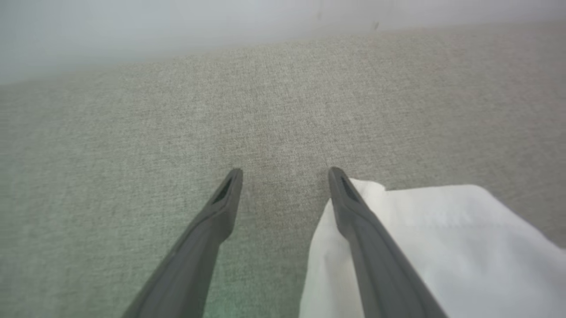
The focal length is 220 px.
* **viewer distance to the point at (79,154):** 111 mm.
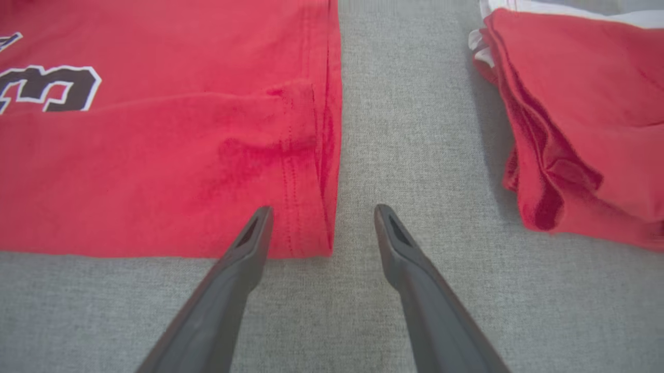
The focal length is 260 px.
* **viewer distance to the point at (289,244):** 133 mm.
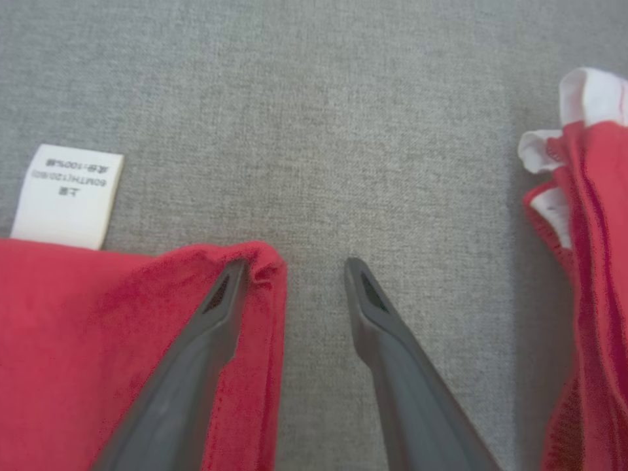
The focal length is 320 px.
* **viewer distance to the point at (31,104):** 106 mm.
